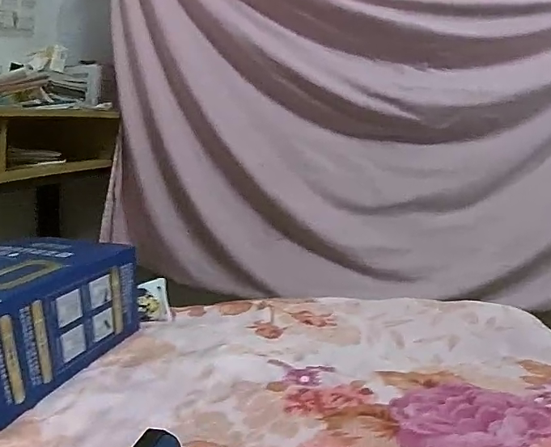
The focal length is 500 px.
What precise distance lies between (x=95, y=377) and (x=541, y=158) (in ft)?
3.84

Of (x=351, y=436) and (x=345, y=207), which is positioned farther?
(x=345, y=207)

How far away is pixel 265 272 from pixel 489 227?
57.7 cm

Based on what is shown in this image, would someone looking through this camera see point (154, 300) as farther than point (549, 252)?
No

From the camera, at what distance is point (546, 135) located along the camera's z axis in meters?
1.12

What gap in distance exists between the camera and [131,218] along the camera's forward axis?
1328 millimetres

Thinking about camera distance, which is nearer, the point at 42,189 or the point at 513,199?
the point at 513,199

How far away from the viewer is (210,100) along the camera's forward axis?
1248 mm

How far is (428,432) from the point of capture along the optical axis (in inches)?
9.94

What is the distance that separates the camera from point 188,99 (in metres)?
1.25

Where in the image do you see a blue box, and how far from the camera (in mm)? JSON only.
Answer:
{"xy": [10, 326], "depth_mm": 259}

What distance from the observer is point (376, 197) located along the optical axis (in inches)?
48.09

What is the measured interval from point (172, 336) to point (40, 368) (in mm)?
128

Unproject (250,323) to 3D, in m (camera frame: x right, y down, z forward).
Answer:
(-0.025, 0.092, 0.459)

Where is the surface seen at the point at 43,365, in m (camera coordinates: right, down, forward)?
(-0.152, 0.083, 0.284)

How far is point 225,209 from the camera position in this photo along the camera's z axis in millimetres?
1261

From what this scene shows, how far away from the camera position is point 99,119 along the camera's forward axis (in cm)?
126.0

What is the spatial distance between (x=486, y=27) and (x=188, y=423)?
1.19m
